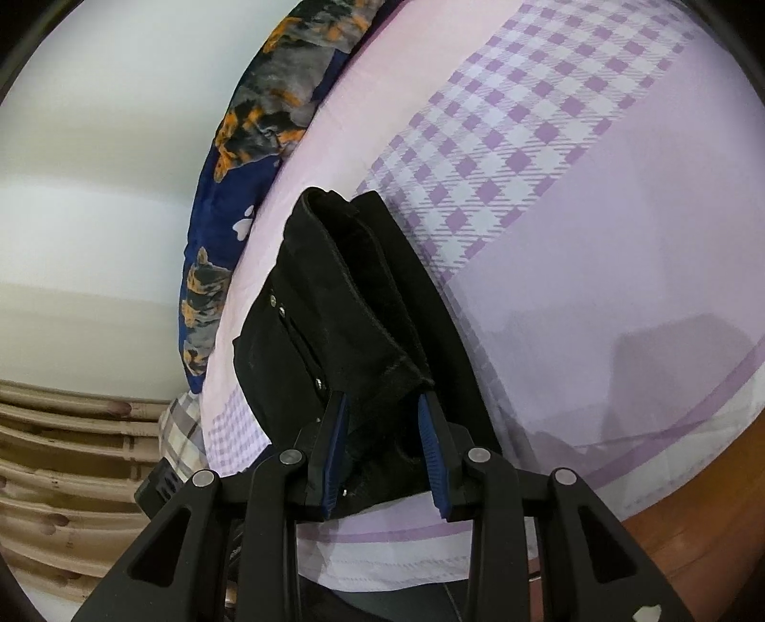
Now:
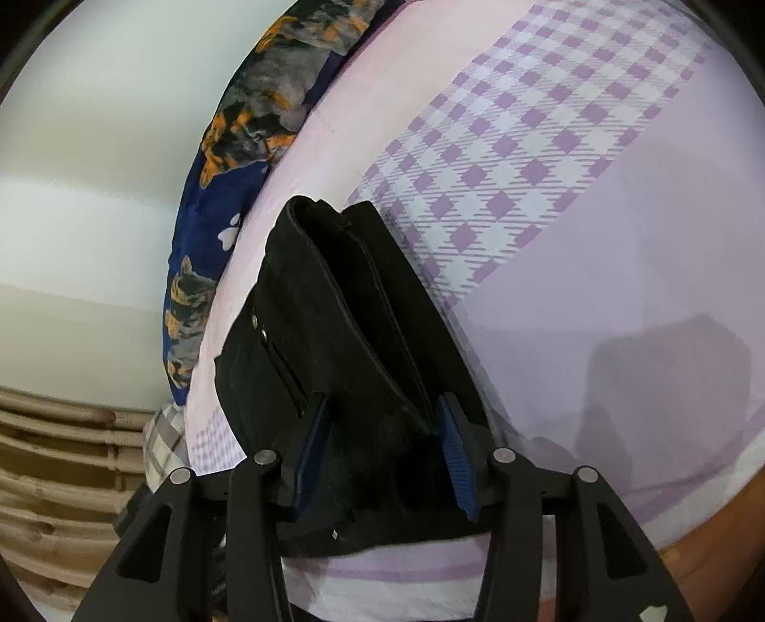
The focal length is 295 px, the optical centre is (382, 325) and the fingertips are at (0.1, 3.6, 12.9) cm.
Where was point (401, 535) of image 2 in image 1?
[406, 488]
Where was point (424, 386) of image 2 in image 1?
[425, 354]
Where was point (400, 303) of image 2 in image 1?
[404, 281]
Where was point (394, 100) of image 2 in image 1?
[396, 97]
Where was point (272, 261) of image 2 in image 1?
[289, 246]
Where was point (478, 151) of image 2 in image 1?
[470, 144]
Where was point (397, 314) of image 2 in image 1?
[401, 291]
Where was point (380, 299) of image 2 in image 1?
[387, 280]
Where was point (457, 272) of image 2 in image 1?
[451, 250]
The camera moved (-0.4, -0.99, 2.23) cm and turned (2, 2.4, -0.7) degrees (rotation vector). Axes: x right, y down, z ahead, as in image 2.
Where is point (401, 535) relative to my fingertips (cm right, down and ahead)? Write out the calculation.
In image 1: (406, 488)
Lens distortion: too large to triangulate
Estimated depth ≈ 11.8 cm
Right of the camera ≈ 0.9 cm
Down from the camera ≈ 10.4 cm
From the fingertips = (right, down, depth) − fingertips = (0.9, 10.4, 11.8) − (0.1, 3.6, 12.9) = (0.8, 6.8, -1.1) cm
Between the fingers? no
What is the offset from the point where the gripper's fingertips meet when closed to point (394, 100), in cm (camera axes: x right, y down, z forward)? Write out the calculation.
In image 1: (396, 97)
Lens distortion: too large to triangulate
Estimated depth ≈ 20.6 cm
Right of the camera ≈ 1.0 cm
Down from the camera ≈ -19.9 cm
From the fingertips = (right, down, depth) − fingertips = (1.0, -19.9, 20.6) − (0.1, 3.6, 12.9) = (0.9, -23.5, 7.7) cm
Between the fingers? no
